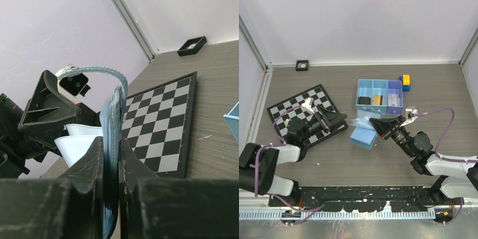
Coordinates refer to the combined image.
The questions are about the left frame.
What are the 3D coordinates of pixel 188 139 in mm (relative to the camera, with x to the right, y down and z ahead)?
(125, 36, 396)

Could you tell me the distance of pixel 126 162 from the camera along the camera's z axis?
99 mm

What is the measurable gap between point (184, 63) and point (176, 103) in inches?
8.95

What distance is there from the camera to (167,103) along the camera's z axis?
52.0cm

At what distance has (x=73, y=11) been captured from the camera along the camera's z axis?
732mm

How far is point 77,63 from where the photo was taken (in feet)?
2.508

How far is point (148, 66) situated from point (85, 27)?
0.880ft

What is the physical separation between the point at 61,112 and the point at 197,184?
224mm

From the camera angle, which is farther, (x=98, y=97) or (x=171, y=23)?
(x=98, y=97)

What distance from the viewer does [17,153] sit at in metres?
0.352

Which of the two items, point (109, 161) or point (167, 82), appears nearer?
point (109, 161)

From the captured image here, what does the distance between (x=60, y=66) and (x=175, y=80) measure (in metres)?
0.396

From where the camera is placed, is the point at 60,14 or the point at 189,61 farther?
the point at 60,14

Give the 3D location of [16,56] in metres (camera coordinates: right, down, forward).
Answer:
(-0.320, -0.196, 0.662)

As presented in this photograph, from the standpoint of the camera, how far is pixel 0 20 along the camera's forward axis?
625mm

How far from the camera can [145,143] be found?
459mm

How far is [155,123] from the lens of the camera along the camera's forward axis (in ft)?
1.608
